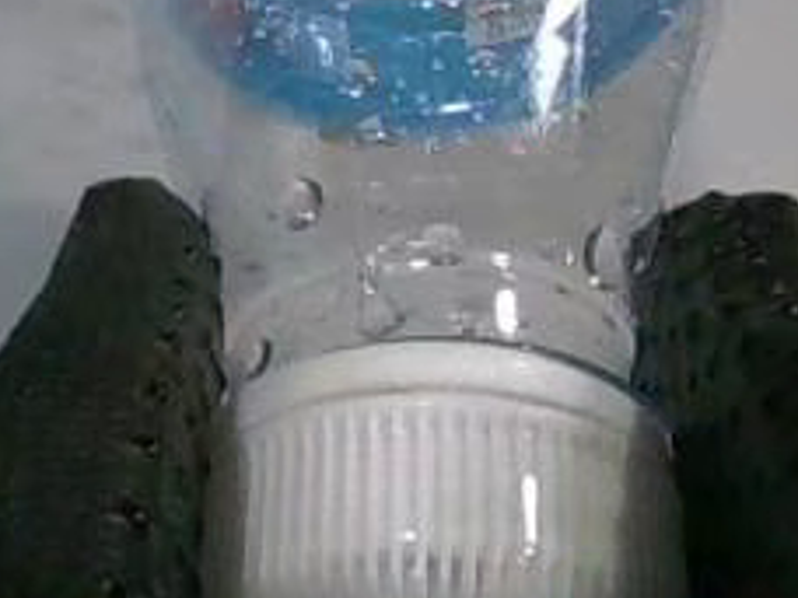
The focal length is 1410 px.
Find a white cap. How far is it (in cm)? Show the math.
Pixel: (442, 519)
Opposite edges: (208, 559), (680, 559)
Size in the image = 680 - 208 = 472 px
Physical size ≈ 2.7 cm
Depth = focal length * physical size / size in the image = 1410 * 2.7 / 472 = 8.1 cm
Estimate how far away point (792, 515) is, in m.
0.072
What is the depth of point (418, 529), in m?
0.077
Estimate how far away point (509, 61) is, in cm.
10.2
